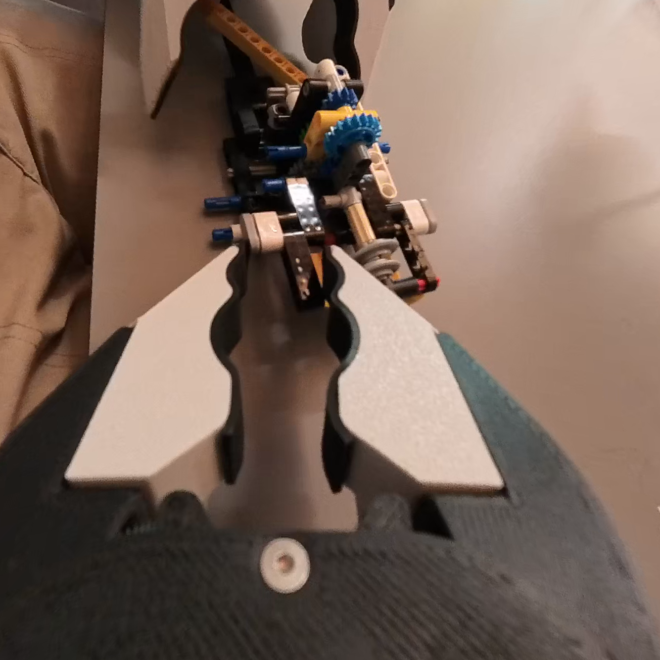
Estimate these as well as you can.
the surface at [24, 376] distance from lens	0.151 metres.
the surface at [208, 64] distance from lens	0.199 metres.
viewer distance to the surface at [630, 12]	0.385 metres.
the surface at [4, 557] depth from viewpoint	0.053 metres.
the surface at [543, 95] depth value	0.291 metres.
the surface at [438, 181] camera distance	0.229 metres.
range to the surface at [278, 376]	0.164 metres.
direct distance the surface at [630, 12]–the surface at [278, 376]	0.493 metres.
